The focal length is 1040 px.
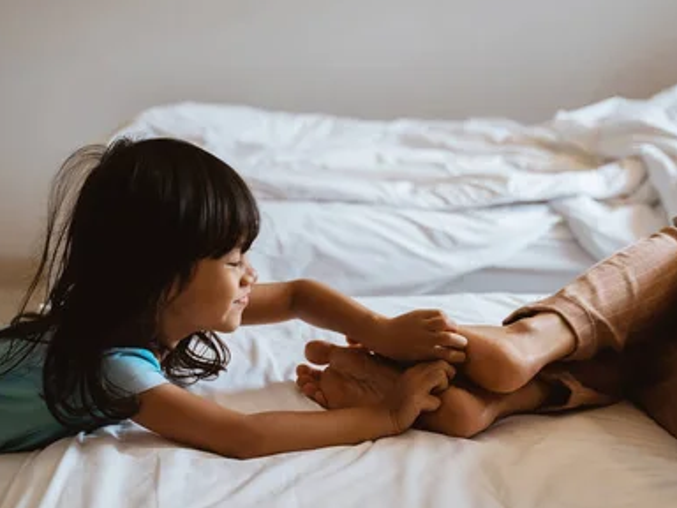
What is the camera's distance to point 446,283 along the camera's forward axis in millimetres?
1919

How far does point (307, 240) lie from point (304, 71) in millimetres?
1063

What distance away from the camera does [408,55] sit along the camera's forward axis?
2840 mm

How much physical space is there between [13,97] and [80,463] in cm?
190

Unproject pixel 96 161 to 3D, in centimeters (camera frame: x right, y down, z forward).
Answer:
(-29, -11, 124)

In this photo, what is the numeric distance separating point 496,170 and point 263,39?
942mm

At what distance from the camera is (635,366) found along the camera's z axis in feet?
4.23

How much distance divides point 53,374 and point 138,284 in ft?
0.43

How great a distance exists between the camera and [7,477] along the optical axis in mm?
1036

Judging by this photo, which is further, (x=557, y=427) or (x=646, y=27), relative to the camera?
(x=646, y=27)

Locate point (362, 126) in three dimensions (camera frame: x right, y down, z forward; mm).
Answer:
(55, -297, 2425)

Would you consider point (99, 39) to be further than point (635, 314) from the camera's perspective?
Yes

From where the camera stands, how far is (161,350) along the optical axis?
1.22 metres

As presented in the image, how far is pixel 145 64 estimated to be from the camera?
2753mm

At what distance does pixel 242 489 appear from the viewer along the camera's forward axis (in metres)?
1.00

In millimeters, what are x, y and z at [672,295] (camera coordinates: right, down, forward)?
(398, 50, 1258)

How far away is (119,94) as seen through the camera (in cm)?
277

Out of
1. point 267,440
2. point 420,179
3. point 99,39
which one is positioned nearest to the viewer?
point 267,440

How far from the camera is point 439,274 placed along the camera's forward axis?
1899mm

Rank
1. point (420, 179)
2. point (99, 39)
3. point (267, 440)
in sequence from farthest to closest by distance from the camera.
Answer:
point (99, 39) → point (420, 179) → point (267, 440)

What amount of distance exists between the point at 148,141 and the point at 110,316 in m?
0.20

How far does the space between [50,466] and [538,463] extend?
0.50m

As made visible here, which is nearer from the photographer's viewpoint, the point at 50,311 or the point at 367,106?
the point at 50,311
